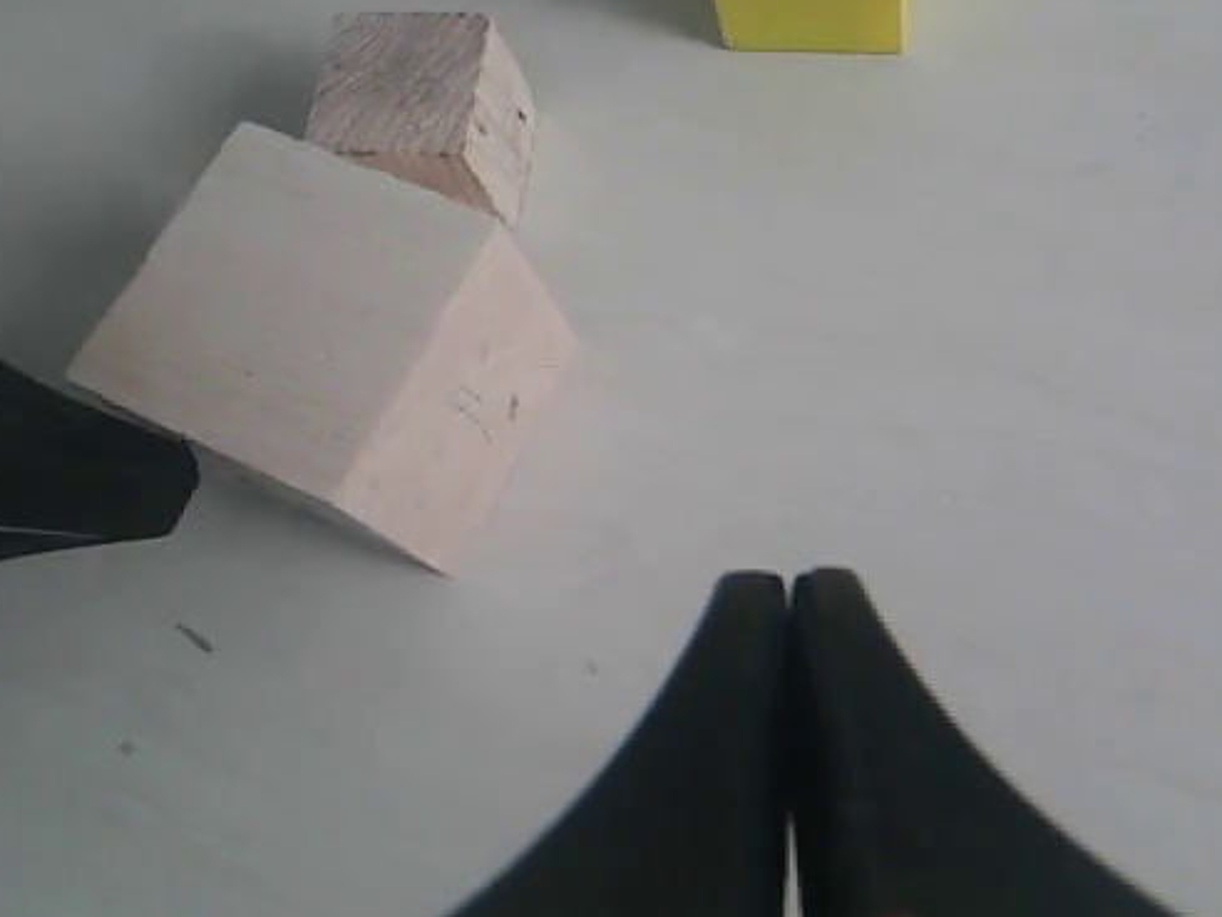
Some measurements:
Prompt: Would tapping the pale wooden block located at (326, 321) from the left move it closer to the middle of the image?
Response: Yes.

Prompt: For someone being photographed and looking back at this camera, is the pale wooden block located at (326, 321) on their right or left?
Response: Right.

